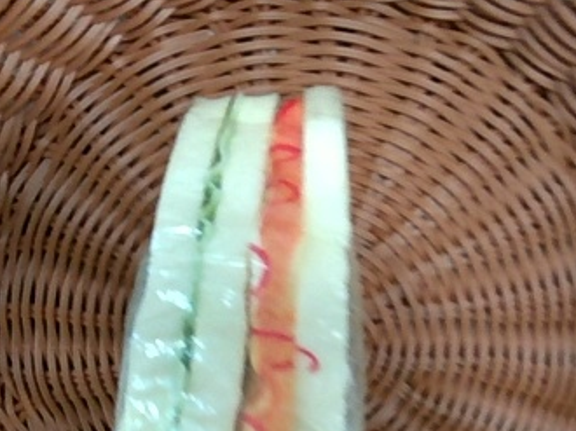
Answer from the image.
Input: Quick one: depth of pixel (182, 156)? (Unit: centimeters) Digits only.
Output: 17.9
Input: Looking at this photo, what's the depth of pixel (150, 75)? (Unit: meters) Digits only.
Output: 0.224
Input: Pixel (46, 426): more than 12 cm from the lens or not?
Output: Yes.
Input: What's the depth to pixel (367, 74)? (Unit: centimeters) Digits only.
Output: 22.5
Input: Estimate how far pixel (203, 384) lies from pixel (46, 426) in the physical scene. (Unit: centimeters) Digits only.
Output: 12.6
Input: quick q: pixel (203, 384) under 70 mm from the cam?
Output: No.
